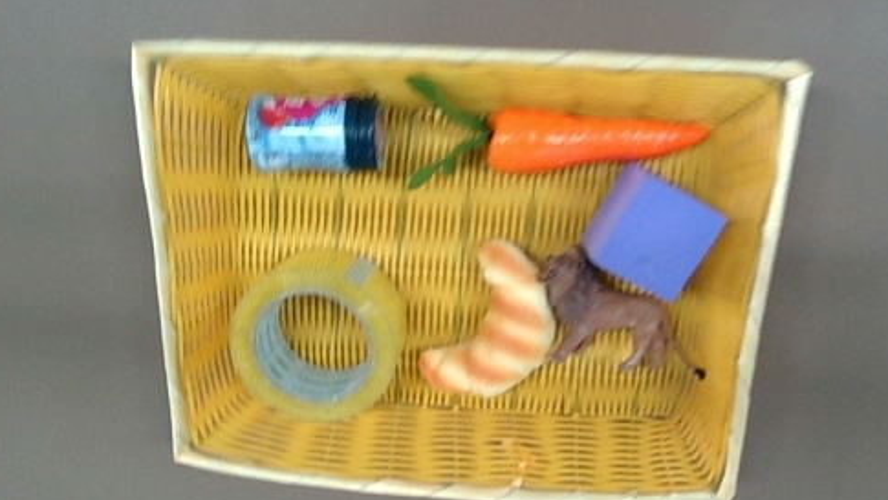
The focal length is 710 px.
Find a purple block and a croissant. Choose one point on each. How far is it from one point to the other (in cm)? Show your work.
Purple block: pixel (649, 235), depth ≈ 43.0 cm
Croissant: pixel (511, 345), depth ≈ 48.2 cm
Difference across the image ≈ 10.9 cm
Depth difference = 48.2 − 43.0 = 5.2 cm
Total distance = √(difference across the image² + depth difference²) = √(10.9² + 5.2²) = 12.1 cm
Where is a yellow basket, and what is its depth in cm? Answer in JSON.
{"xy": [588, 433], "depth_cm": 51.4}
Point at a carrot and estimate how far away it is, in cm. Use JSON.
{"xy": [528, 140], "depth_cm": 44.1}
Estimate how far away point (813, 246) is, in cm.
49.3
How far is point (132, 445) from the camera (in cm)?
55.0
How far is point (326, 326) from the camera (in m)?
0.515
